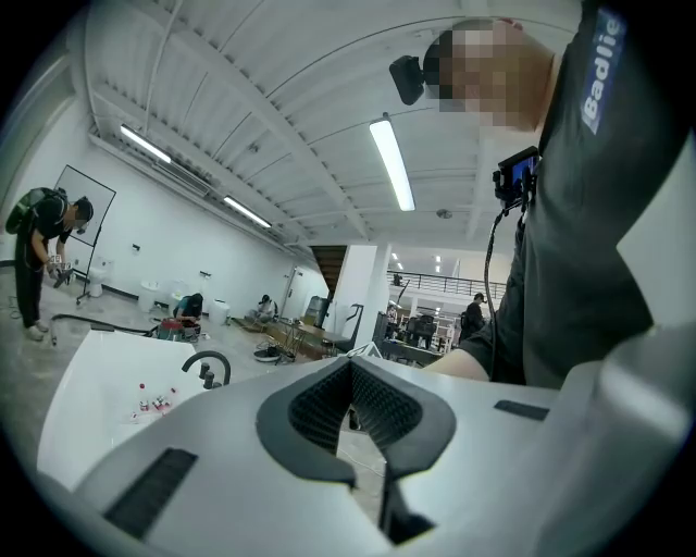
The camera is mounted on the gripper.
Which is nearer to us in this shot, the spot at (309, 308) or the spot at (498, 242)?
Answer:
spot at (498, 242)
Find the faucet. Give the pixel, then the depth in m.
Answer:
(207, 366), 0.67 m
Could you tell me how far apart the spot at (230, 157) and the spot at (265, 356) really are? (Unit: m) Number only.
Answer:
3.38
